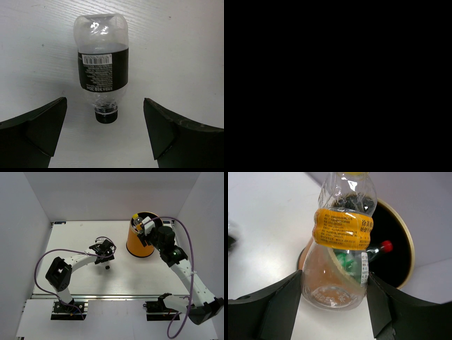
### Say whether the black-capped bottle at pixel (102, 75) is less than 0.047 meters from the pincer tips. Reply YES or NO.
YES

